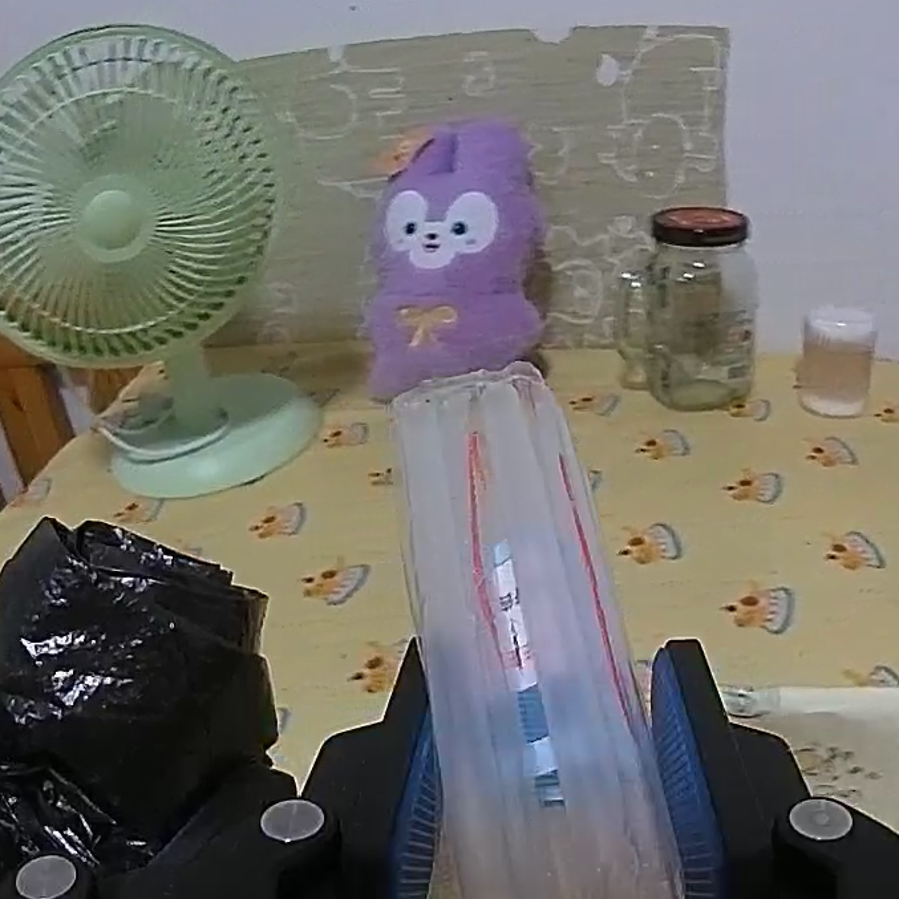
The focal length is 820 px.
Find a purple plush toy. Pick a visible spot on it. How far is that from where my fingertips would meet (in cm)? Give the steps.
Where the fingertips would meet: pixel (558, 684), depth ≈ 12.9 cm
Purple plush toy: pixel (458, 230), depth ≈ 58.7 cm
Forward = object depth − fingertip depth = 58.7 − 12.9 = 45.8 cm
Right of the fingertips ≈ -7.0 cm
Down from the fingertips ≈ -20.5 cm
Straight-line distance = √(forward² + right² + down²) = √(45.8² + (-7.0)² + (-20.5)²) = 50.7 cm
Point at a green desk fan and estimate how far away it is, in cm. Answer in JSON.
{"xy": [110, 194], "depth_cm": 39.1}
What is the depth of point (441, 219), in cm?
59.0
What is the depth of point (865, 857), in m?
0.070
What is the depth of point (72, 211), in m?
0.394
